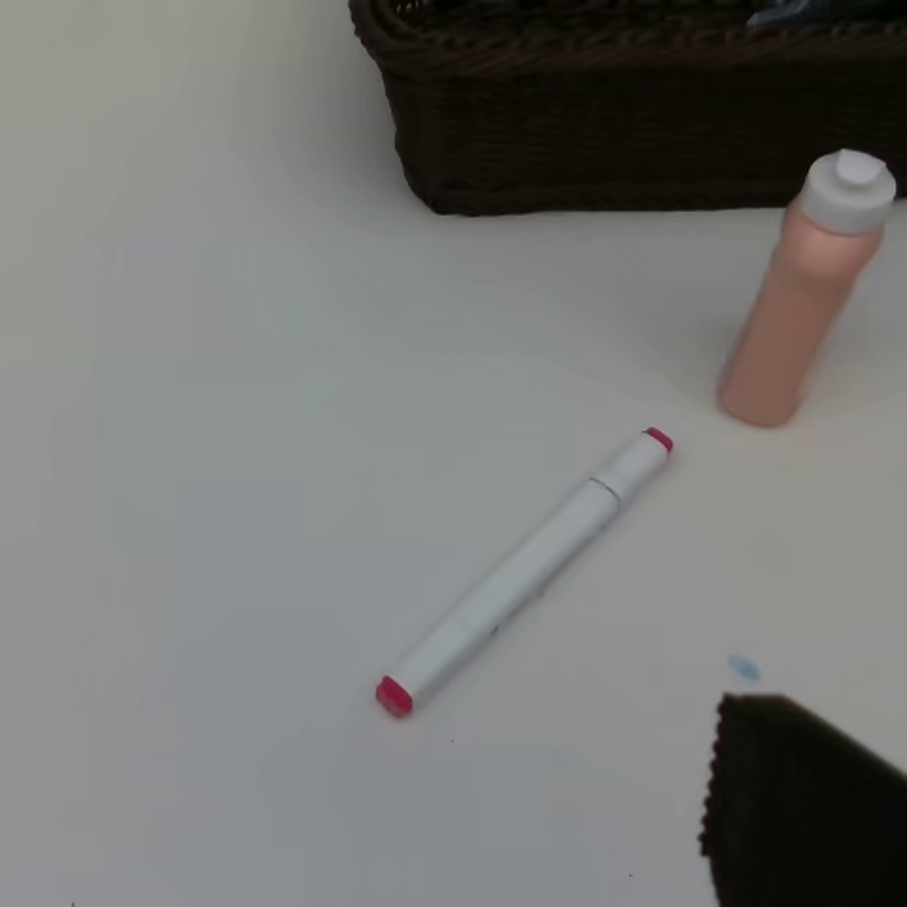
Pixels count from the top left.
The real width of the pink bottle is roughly 27 mm.
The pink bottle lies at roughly 373 mm from the camera.
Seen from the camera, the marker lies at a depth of 384 mm.
